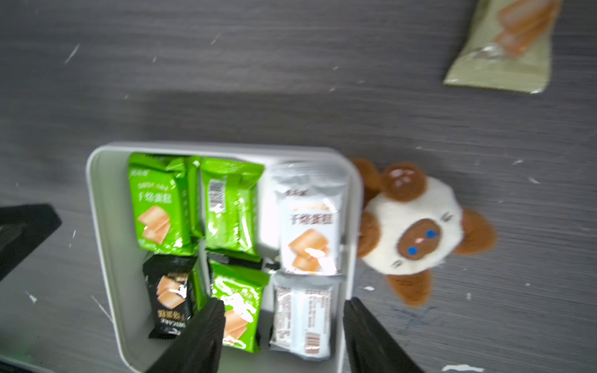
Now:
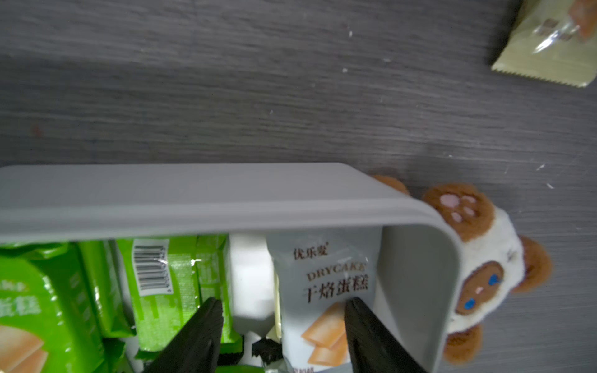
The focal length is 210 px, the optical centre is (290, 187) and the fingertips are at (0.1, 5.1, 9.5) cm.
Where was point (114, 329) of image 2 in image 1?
[195, 228]
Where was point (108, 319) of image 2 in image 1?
[193, 222]
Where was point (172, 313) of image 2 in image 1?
[223, 225]
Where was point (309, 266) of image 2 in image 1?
[294, 201]
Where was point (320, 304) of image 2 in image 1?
[300, 227]
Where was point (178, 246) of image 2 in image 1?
[230, 186]
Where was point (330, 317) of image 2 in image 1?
[306, 236]
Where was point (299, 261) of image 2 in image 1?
[288, 197]
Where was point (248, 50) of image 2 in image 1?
[275, 82]
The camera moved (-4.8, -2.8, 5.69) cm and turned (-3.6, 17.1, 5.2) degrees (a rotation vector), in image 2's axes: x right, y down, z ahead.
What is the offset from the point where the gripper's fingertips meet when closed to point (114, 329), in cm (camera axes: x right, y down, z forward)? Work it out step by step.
In image 1: (195, 228)
Lens distortion: small
Without the rotation = (195, 228) rotated by (3.6, -17.1, -5.2) degrees = (112, 235)
Disparity in y = 235 - 329 = -94 px
Pixels from centre = 235 - 187 = 48 px
Depth = (focal length · move down - pixels from centre · move ahead) / disparity = (210 · (-2.8) - 48 · 5.69) / (-94) = (-588 - 273.12) / (-94) = -861.12 / (-94) = 9.2 cm
Right of the camera ≈ -7.7 cm
Down from the camera ≈ 5.8 cm
From the fingertips = (right, down, depth) - fingertips = (-7.7, 5.8, 9.2) - (0.1, 5.1, 9.5) = (-7.8, 0.7, -0.3) cm
Is that point where the fingertips would close? no
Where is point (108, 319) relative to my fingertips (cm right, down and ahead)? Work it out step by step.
In image 1: (193, 222)
Lens distortion: small
Without the rotation = (193, 222) rotated by (3.6, -17.1, -5.2) degrees = (108, 228)
Disparity in y = 228 - 319 = -91 px
Pixels from centre = 228 - 187 = 41 px
Depth = (focal length · move down - pixels from centre · move ahead) / disparity = (210 · (-2.8) - 41 · 5.69) / (-91) = (-588 - 233.29) / (-91) = -821.29 / (-91) = 9.0 cm
Right of the camera ≈ -7.9 cm
Down from the camera ≈ 5.3 cm
From the fingertips = (right, down, depth) - fingertips = (-7.9, 5.3, 9.0) - (0.1, 5.1, 9.5) = (-8.0, 0.2, -0.5) cm
Is that point where the fingertips would close? no
